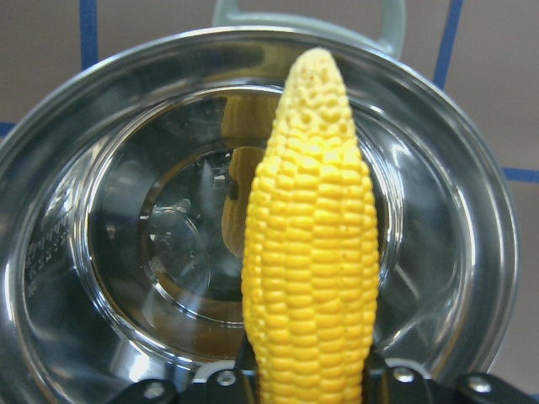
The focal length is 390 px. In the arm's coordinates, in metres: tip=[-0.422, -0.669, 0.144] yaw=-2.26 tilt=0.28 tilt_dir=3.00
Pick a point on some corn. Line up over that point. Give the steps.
Corn: pixel (309, 275)
Going straight down, the gripper lands at: (260, 217)
Error right in the picture ≈ -0.006 m (as if seen from straight overhead; perspective puts the point's pixel right of the landing spot)
Error up in the picture ≈ 0.052 m (as if seen from straight overhead; perspective puts the point's pixel below the landing spot)
Picture right, in the arm's axes = (cos(yaw), sin(yaw)) = (cos(-2.26), sin(-2.26)) = (-0.636, -0.772)
Picture up, in the arm's axes = (-sin(yaw), cos(yaw)) = (0.772, -0.636)
Move = error right · picture right + error up · picture up = -0.006 · (-0.636, -0.772) + 0.052 · (0.772, -0.636) = (0.044, -0.028) m
New position = tip + move = (-0.422, -0.669) + (0.044, -0.028) = (-0.378, -0.697) m
Length of the move = √(0.044² + (-0.028)²) = 0.052 m
Lined up to begin with (within 0.02 m)? 0.052 ≥ 0.02, so no
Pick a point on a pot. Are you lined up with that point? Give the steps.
Pot: pixel (120, 273)
Going straight down, the gripper lands at: (260, 217)
Error right in the picture ≈ -0.095 m
Error up in the picture ≈ -0.017 m
Picture right, in the arm's axes = (cos(yaw), sin(yaw)) = (cos(-2.26), sin(-2.26)) = (-0.636, -0.772)
Picture up, in the arm's axes = (-sin(yaw), cos(yaw)) = (0.772, -0.636)
Move = error right · picture right + error up · picture up = -0.095 · (-0.636, -0.772) + (-0.017) · (0.772, -0.636) = (0.047, 0.084) m
New position = tip + move = (-0.422, -0.669) + (0.047, 0.084) = (-0.375, -0.585) m
Length of the move = √(0.047² + 0.084²) = 0.096 m
Lined up (within 0.02 m)? 0.096 ≥ 0.02, so no
